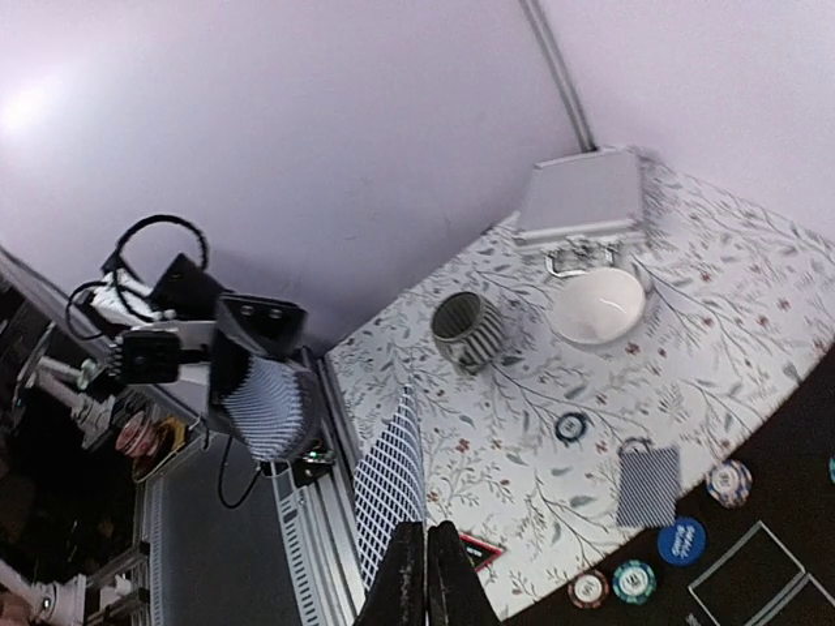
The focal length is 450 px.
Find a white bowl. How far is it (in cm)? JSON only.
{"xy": [602, 303], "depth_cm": 54.8}
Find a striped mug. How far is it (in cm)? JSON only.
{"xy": [467, 326], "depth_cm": 63.3}
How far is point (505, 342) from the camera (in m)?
0.63
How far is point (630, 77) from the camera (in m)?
0.62
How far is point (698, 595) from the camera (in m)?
0.30
